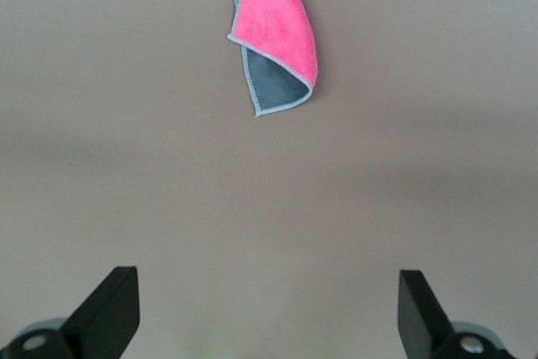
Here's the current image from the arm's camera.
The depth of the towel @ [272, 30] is 53.2 centimeters.
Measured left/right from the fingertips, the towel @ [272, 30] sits 2.1 centimeters to the left.
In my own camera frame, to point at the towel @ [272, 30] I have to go up.
